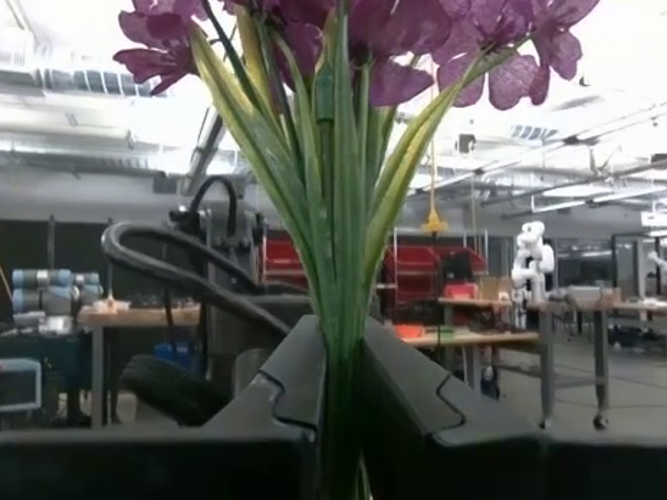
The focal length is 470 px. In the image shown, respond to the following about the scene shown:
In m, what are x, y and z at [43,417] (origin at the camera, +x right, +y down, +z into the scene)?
(-1.360, 0.787, 2.049)

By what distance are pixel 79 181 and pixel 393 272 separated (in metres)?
3.444

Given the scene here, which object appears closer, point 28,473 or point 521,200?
point 28,473

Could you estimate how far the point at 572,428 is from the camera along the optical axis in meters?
3.383

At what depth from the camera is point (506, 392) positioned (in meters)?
4.255

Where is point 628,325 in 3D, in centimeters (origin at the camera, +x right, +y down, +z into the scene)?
(358.2, 92.4, 595.3)

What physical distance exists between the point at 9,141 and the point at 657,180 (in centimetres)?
704.2

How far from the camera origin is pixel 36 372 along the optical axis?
78.81 inches

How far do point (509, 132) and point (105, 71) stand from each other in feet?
13.542

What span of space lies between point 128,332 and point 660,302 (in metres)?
5.541

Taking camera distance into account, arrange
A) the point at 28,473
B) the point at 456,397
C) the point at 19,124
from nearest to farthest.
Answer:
1. the point at 28,473
2. the point at 456,397
3. the point at 19,124

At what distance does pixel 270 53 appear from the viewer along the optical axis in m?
0.094

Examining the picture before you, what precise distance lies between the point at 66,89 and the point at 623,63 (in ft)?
15.860

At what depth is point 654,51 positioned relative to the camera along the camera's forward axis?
4204 mm

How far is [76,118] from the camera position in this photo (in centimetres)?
425.0

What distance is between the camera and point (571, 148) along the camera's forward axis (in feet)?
17.905

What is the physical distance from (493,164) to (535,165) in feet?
1.528

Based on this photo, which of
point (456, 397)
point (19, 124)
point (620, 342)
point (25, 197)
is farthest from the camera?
point (620, 342)

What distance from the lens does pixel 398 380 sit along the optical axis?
7.4cm

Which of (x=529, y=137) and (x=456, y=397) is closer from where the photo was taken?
(x=456, y=397)

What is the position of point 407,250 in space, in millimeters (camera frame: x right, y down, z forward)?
(764, 9, 4997)

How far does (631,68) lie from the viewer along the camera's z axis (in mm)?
4441

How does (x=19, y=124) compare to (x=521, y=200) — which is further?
(x=521, y=200)
